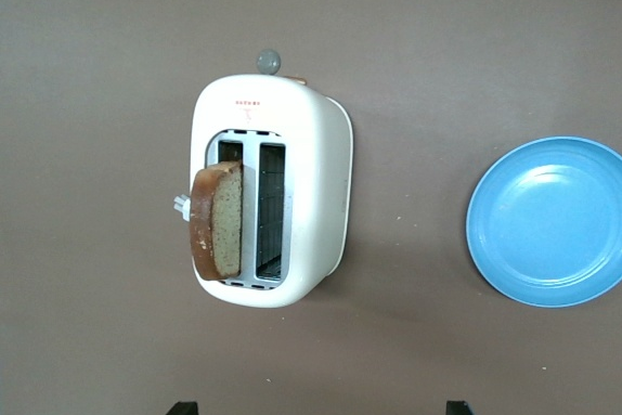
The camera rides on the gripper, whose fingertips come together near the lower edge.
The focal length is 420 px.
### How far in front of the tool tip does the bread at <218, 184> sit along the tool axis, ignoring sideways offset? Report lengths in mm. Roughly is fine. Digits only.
196

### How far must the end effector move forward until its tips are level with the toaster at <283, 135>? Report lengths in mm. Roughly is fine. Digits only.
227

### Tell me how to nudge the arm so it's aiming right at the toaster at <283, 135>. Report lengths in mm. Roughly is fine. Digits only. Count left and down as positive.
[50, -147]

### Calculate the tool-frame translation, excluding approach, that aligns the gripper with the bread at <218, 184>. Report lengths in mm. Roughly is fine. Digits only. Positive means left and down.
[100, -102]

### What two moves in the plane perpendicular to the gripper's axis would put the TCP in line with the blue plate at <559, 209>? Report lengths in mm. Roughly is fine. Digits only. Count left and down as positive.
[-255, -83]

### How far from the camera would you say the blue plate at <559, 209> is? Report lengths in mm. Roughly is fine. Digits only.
489

